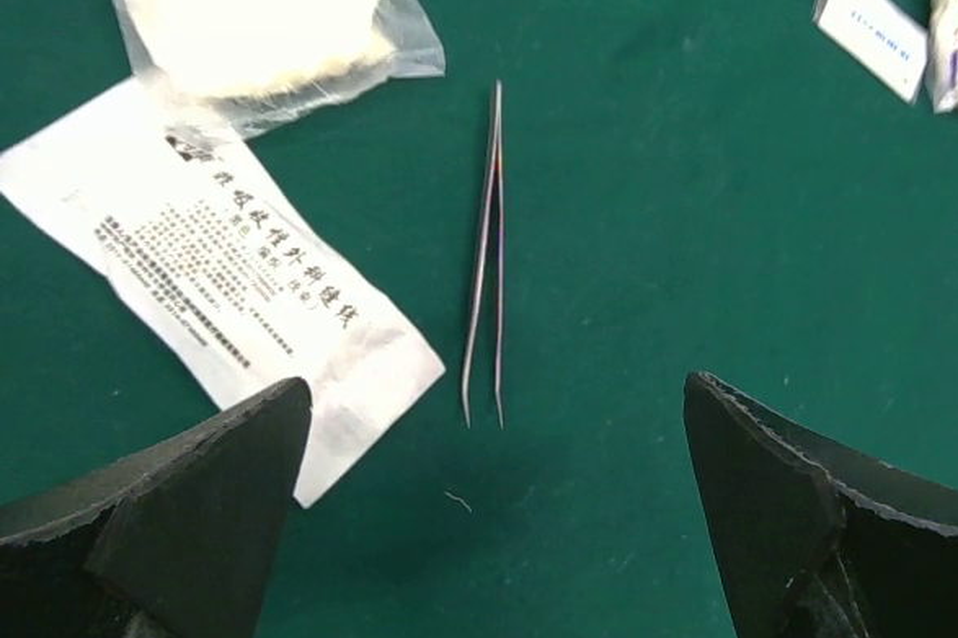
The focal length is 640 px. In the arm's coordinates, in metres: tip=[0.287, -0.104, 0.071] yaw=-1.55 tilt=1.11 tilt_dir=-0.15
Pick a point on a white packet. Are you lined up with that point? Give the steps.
White packet: pixel (133, 199)
Going straight down, the gripper lands at: (442, 398)
Offset right in the image ~ -0.093 m
Offset up in the image ~ 0.053 m
Image right, in the arm's axes = (cos(yaw), sin(yaw)) = (cos(-1.55), sin(-1.55)) = (0.021, -1.000)
Image up, in the arm's axes = (-sin(yaw), cos(yaw)) = (1.000, 0.021)
Move = offset right * image right + offset up * image up = -0.093 * (0.021, -1.000) + 0.053 * (1.000, 0.021) = (0.051, 0.094) m
Goal = tip + move = (0.287, -0.104) + (0.051, 0.094) = (0.338, -0.010) m
Distance to move = sqrt(0.051**2 + 0.094**2) = 0.107 m
Lined up (within 0.02 m)? 0.107 >= 0.02, so no
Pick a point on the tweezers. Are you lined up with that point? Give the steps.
Tweezers: pixel (495, 150)
Going straight down, the gripper lands at: (442, 398)
Offset right in the image ~ 0.015 m
Offset up in the image ~ 0.087 m
Image right, in the arm's axes = (cos(yaw), sin(yaw)) = (cos(-1.55), sin(-1.55)) = (0.021, -1.000)
Image up, in the arm's axes = (-sin(yaw), cos(yaw)) = (1.000, 0.021)
Move = offset right * image right + offset up * image up = 0.015 * (0.021, -1.000) + 0.087 * (1.000, 0.021) = (0.087, -0.013) m
Goal = tip + move = (0.287, -0.104) + (0.087, -0.013) = (0.374, -0.117) m
Distance to move = sqrt(0.087**2 + (-0.013)**2) = 0.088 m
Lined up (within 0.02 m)? 0.088 >= 0.02, so no
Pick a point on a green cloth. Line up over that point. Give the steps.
Green cloth: pixel (735, 209)
Going straight down, the gripper lands at: (442, 398)
Offset right in the image ~ 0.120 m
Offset up in the image ~ 0.079 m
Image right, in the arm's axes = (cos(yaw), sin(yaw)) = (cos(-1.55), sin(-1.55)) = (0.021, -1.000)
Image up, in the arm's axes = (-sin(yaw), cos(yaw)) = (1.000, 0.021)
Move = offset right * image right + offset up * image up = 0.120 * (0.021, -1.000) + 0.079 * (1.000, 0.021) = (0.082, -0.118) m
Goal = tip + move = (0.287, -0.104) + (0.082, -0.118) = (0.369, -0.222) m
Distance to move = sqrt(0.082**2 + (-0.118)**2) = 0.144 m
Lined up already (within 0.02 m)? 0.144 >= 0.02, so no
